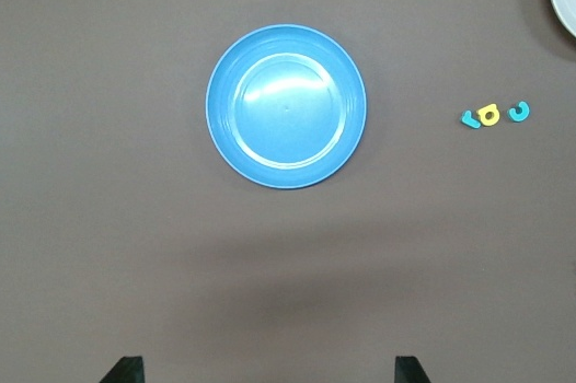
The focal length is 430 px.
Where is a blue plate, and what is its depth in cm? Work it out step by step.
Pixel: (286, 90)
Edge pixels: (228, 49), (343, 163)
Size in the image = √((343 - 228)² + (163 - 49)²) = 162 px
Real size ≈ 19.8 cm
Depth = focal length × real size / size in the image = 430 × 19.8 / 162 = 52.6 cm
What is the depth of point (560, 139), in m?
0.549
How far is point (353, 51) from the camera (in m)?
0.533
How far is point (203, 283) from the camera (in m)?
0.583
